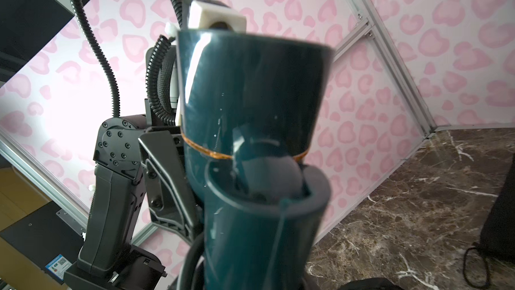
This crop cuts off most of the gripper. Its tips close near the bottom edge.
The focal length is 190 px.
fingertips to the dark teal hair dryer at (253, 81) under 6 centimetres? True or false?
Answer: False
